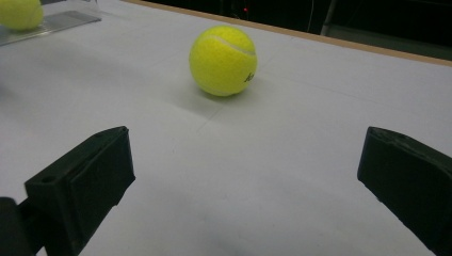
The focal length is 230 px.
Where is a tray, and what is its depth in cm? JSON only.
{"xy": [59, 21], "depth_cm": 37.4}
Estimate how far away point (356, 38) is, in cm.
138.6
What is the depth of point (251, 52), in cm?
20.9
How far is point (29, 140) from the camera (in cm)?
18.4
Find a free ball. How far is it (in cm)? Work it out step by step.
Location: (223, 60)
Opposite edges: (214, 26), (231, 94)
Size in pixels = √((231 - 214)² + (94 - 26)²) = 70 px
Actual size ≈ 6.3 cm
Depth = focal length · actual size / size in pixels = 230 · 6.3 / 70 = 20.7 cm
